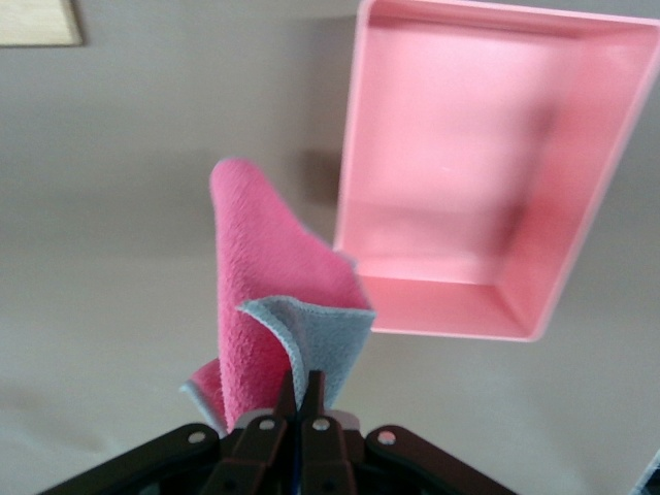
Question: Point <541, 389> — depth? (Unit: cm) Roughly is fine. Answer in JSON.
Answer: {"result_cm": 63}

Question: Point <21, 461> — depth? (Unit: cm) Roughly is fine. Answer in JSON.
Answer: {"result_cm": 72}

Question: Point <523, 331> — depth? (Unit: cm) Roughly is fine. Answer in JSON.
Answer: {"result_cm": 46}

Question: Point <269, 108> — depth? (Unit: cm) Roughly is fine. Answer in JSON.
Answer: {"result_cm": 43}

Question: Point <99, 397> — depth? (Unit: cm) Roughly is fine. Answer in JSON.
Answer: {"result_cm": 64}

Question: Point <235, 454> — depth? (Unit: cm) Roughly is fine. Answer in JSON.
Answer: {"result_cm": 10}

